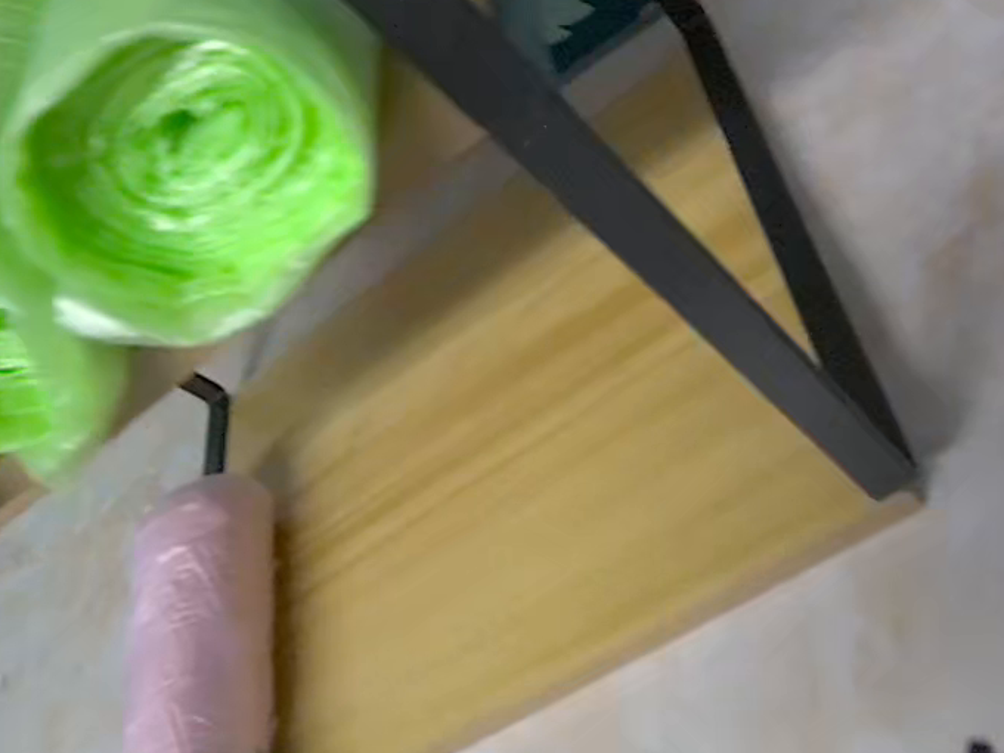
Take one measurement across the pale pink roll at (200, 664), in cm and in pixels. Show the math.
Real span ≈ 4.8 cm
Edges: (127, 660), (272, 669)
Apparent span = √((272 − 127)² + (669 − 660)²) = 145 px
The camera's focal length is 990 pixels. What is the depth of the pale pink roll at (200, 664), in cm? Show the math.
Distance = focal length × real span ÷ apparent span = 990 × 4.8 ÷ 145 = 32.8 cm
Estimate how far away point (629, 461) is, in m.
0.309
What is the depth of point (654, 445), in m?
0.306
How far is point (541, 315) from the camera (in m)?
0.368
